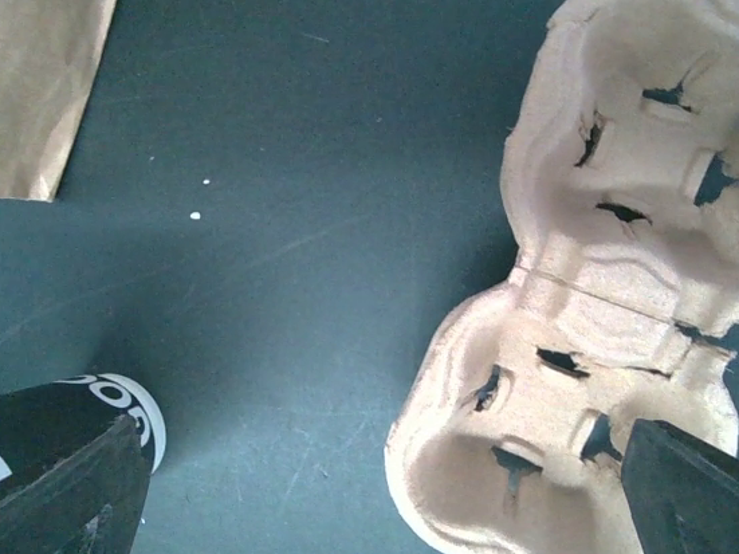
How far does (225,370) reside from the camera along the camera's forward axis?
258mm

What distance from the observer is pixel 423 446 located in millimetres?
193

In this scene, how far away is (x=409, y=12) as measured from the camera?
22.4cm

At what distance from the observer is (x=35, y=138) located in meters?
0.242

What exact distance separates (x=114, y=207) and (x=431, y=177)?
159mm

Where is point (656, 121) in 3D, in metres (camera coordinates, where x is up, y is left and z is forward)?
(0.060, -0.111, 0.201)

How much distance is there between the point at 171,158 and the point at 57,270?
8.9 cm

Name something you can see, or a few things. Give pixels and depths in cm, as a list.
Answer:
- sleeved cup (79, 424): 21.5 cm
- brown pulp carrier (629, 277): 17.0 cm

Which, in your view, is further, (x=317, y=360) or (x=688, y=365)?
(x=317, y=360)

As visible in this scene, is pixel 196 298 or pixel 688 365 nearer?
pixel 688 365

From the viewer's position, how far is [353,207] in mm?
237

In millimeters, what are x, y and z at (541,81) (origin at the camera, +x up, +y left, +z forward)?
(64, -56, 169)

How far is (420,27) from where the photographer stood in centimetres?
22.3

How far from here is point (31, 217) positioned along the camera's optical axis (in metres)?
0.274

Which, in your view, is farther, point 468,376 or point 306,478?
point 306,478

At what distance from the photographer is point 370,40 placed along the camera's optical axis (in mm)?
228

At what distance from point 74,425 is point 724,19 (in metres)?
0.275

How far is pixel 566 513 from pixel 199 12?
10.74 inches
